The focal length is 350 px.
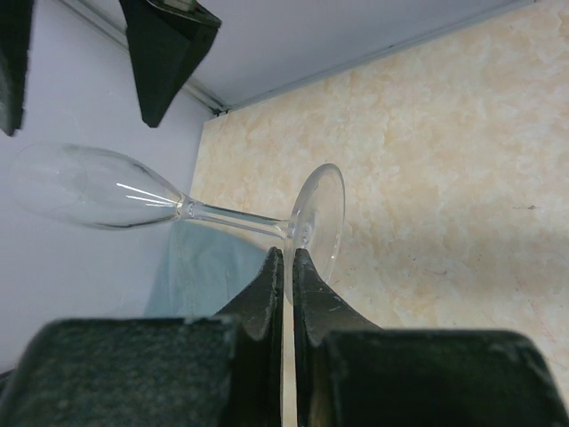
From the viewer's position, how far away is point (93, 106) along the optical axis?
24.58 inches

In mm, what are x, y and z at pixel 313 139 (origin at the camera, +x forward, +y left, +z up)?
(603, -42, 129)

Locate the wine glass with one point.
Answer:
(89, 187)

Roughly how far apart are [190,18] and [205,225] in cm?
48.4

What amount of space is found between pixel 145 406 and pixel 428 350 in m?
0.026

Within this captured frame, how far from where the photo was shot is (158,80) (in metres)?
0.233

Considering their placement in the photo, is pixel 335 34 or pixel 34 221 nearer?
pixel 34 221

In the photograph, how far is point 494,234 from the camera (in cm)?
39.6

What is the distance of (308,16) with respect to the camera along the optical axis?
578 mm

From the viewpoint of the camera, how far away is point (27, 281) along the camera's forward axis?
52.3cm

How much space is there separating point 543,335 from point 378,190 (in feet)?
0.834

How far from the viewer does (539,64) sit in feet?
1.390

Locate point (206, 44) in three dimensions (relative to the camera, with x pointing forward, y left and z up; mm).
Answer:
(230, 55, 113)

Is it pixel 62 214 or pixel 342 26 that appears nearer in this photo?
pixel 62 214

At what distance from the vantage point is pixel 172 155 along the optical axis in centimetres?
74.8

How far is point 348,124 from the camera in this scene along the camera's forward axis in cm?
56.8

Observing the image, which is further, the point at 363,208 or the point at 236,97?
the point at 236,97

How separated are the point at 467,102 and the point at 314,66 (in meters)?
0.321
